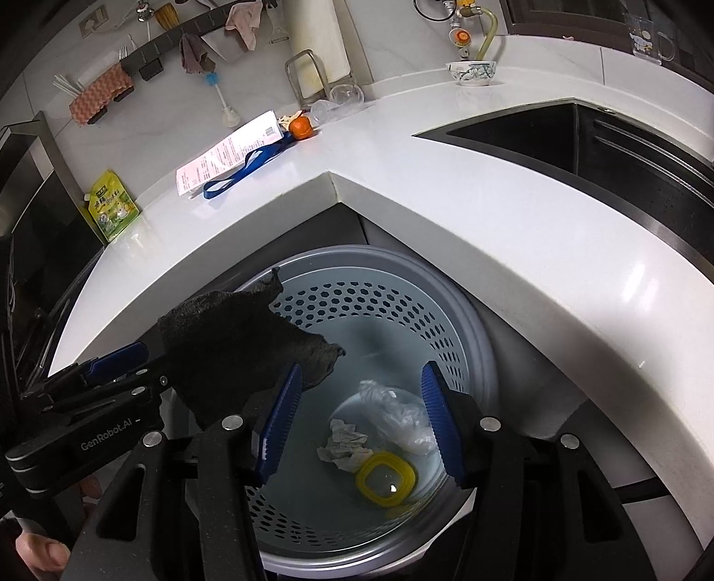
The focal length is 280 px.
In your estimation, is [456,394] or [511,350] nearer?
[456,394]

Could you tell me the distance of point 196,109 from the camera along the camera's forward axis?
1.784 ft

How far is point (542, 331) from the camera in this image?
105mm

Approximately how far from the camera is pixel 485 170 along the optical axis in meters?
0.17

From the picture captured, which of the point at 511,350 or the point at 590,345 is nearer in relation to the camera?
the point at 590,345

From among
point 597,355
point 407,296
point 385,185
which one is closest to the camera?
point 597,355

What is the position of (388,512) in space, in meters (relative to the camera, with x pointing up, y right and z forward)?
(-0.275, 0.039, 0.269)

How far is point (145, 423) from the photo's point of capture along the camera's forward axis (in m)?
0.09

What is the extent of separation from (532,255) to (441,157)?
131 mm

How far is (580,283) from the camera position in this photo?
90 mm

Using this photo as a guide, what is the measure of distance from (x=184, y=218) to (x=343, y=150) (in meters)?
0.22

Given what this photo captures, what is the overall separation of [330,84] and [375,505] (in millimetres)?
761

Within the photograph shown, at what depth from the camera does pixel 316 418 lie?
1.215 feet

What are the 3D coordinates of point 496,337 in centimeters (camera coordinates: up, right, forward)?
(-2.9, 9.0, 16.4)

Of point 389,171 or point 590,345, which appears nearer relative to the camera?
point 590,345

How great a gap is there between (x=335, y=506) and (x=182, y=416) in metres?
0.21

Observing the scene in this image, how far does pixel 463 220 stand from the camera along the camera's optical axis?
0.450ft

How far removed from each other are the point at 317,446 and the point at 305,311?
0.662 feet

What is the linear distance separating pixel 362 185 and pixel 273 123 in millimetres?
251

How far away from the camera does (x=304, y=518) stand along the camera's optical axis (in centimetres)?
20.5

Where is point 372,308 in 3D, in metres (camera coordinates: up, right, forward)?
(-0.019, 0.016, 0.293)

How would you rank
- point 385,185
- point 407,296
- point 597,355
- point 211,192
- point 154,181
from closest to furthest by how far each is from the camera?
point 597,355
point 385,185
point 407,296
point 211,192
point 154,181

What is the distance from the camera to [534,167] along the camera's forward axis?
159 mm
